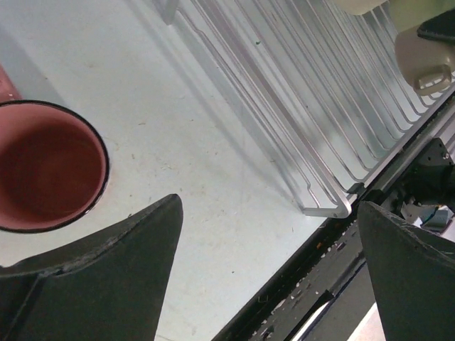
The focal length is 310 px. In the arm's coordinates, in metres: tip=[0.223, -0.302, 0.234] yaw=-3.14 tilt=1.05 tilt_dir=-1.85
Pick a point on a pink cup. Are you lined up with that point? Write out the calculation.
Pink cup: at (33, 167)
Where the gripper would land, going straight down: (183, 206)
Offset right in the picture ≈ -0.142 m
Offset up in the picture ≈ 0.037 m
Picture right, in the arm's axes = (cos(yaw), sin(yaw)) = (cos(-3.14), sin(-3.14)) = (-1.000, -0.002)
Picture up, in the arm's axes = (-sin(yaw), cos(yaw)) = (0.002, -1.000)
Move = offset right × picture right + offset up × picture up = -0.142 × (-1.000, -0.002) + 0.037 × (0.002, -1.000) = (0.142, -0.037) m
New position = tip + move = (0.223, -0.302) + (0.142, -0.037) = (0.365, -0.339) m
Length of the move = √(0.142² + (-0.037)²) = 0.147 m
Lined up (within 0.02 m)? 0.147 ≥ 0.02, so no
